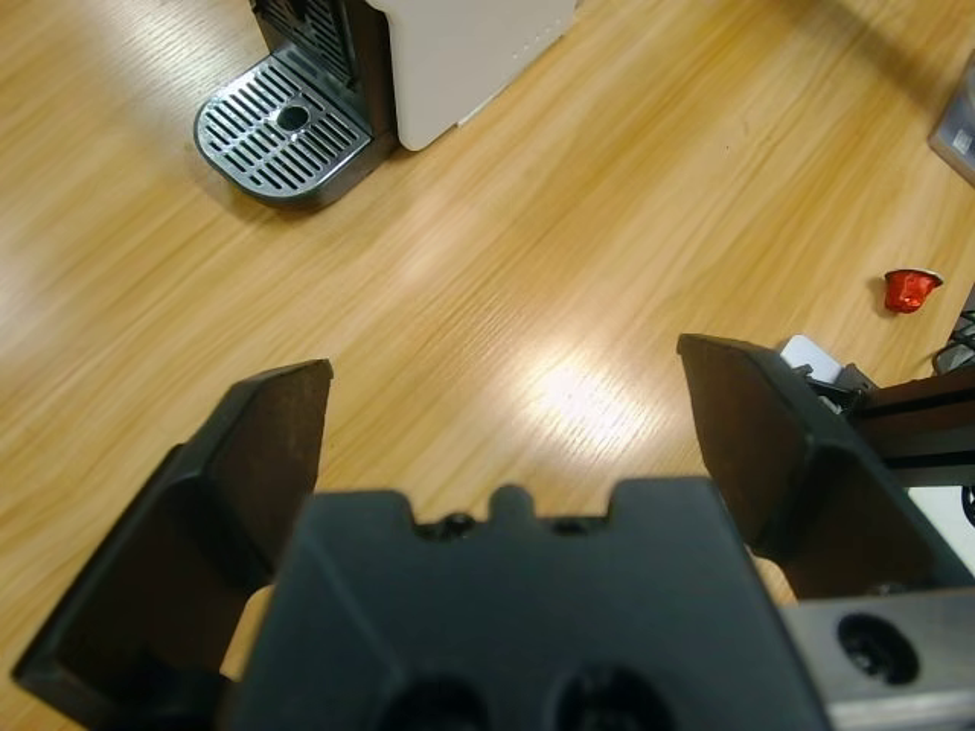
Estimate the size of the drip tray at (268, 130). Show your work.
Actual span: about 8.4 cm
Edge pixels: (221, 91), (328, 181)
Span in the image = sqrt((328 - 221)^2 + (181 - 91)^2) = 140 px
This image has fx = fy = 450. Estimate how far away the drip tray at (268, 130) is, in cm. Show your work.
Distance from the camera = focal length * actual span / span in the image = 450 * 8.4 / 140 = 27.0 cm
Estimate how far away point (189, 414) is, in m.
0.249
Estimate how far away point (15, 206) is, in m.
0.254
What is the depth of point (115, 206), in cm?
26.4
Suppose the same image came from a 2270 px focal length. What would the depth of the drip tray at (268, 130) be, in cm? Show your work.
Distance from the camera = focal length * actual span / span in the image = 2270 * 8.4 / 140 = 136.2 cm
